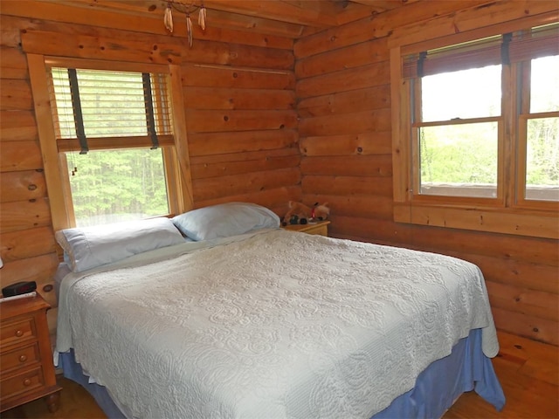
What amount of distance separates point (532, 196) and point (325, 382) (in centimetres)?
210

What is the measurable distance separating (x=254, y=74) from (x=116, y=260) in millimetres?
2040

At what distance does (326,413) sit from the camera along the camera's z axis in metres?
1.29

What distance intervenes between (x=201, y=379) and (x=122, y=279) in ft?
3.58

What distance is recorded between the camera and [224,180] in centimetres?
349

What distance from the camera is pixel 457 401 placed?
2.18 metres

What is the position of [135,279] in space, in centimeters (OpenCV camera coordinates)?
(-75, 37, 217)

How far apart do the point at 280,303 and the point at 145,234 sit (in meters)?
1.26

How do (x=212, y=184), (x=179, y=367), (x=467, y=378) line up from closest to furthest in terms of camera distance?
(x=179, y=367), (x=467, y=378), (x=212, y=184)

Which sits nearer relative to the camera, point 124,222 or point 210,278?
point 210,278

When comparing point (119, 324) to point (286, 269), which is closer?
point (119, 324)

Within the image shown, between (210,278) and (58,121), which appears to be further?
(58,121)

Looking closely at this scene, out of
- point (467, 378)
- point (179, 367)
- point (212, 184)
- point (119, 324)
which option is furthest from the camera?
point (212, 184)

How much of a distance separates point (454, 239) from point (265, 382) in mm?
2280

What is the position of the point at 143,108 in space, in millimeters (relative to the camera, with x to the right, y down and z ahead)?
(-979, -727, 3004)

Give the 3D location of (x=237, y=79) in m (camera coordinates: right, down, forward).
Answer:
(-0.36, -1.10, 3.52)

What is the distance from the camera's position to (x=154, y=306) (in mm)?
1783

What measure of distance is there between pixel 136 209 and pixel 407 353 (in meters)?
2.15

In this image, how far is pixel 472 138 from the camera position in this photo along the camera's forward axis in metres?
2.89

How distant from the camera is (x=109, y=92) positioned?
284 cm

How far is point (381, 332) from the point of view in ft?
4.99

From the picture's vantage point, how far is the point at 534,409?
6.89 ft

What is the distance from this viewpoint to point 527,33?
2484 millimetres
